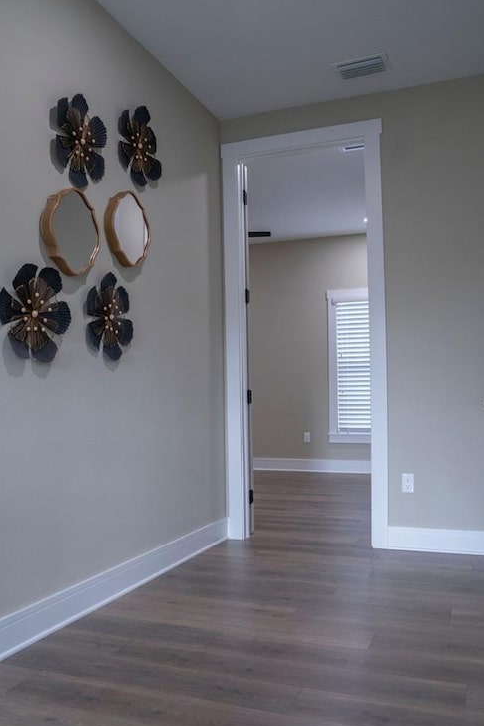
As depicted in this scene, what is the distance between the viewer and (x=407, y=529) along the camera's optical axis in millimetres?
4159

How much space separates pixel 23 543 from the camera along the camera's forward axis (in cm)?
261

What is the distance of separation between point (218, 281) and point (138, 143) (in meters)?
1.28

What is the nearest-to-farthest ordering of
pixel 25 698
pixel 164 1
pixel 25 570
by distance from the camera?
pixel 25 698, pixel 25 570, pixel 164 1

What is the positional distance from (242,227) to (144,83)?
1.28m

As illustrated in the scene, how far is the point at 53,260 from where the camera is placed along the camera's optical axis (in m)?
2.85

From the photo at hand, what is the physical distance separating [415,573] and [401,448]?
0.86 meters

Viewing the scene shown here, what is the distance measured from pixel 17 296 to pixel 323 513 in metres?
3.52

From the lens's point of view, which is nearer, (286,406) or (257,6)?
(257,6)

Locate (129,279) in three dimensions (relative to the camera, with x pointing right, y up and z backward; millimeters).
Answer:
(-577, 423, -3485)

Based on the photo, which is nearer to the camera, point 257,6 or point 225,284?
point 257,6

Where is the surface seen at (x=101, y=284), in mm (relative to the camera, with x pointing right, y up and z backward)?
(-659, 364, -3183)

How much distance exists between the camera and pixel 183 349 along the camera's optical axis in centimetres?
405

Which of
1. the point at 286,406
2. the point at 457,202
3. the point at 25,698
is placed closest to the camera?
the point at 25,698

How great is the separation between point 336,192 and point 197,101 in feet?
7.24

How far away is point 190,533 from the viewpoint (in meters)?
4.03

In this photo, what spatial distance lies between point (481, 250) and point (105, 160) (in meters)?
2.25

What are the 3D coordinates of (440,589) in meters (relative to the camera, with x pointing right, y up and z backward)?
(0.97, -1.12, -3.30)

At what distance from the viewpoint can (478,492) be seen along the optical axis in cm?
403

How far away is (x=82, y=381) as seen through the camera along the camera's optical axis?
3.03m

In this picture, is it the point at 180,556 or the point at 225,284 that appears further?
the point at 225,284

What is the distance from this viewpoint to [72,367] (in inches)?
117

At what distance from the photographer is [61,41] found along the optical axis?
9.88ft
